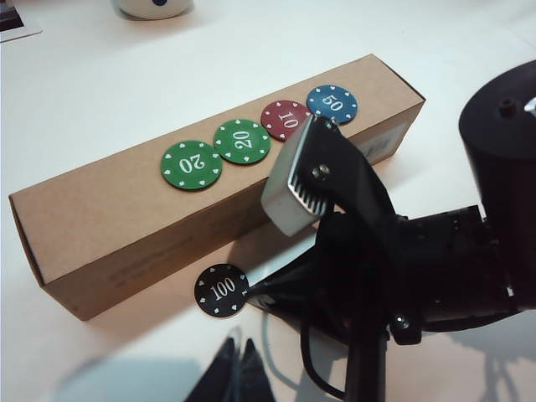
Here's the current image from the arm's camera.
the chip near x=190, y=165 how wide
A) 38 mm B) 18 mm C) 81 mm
A)
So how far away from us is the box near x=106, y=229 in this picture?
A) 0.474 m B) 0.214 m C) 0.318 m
B)
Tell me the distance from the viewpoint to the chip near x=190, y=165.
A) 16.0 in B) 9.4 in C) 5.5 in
B)
